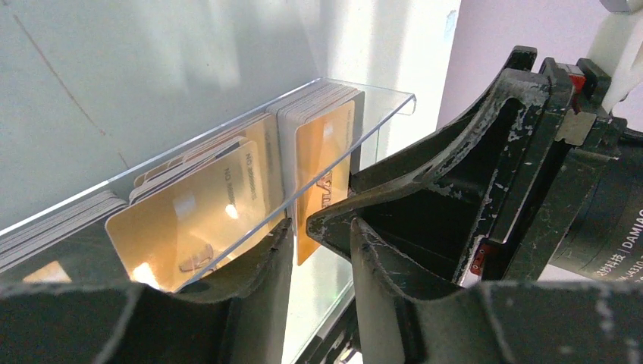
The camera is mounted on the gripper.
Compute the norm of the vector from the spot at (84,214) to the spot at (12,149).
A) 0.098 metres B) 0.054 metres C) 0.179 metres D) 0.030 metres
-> D)
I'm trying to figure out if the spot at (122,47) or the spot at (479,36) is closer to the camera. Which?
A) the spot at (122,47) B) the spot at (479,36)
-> A)
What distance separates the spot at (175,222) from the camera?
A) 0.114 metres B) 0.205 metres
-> A)
